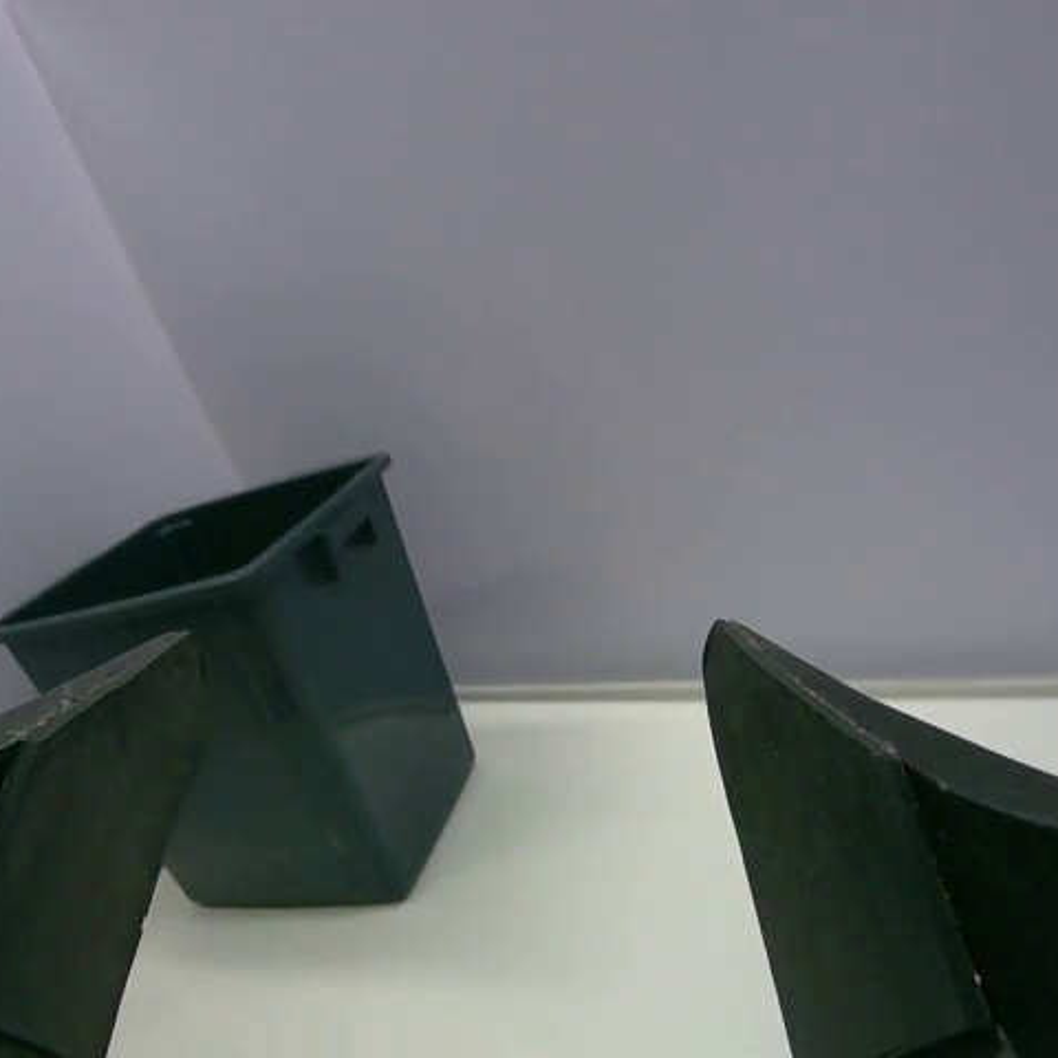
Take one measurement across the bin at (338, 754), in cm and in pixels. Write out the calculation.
True size: about 42.3 cm
Edge pixels: (175, 514), (286, 904)
Size in the image = sqrt((286 - 175)^2 + (904 - 514)^2) = 405 px
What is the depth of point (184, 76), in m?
0.883
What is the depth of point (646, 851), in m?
0.711
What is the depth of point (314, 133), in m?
0.844
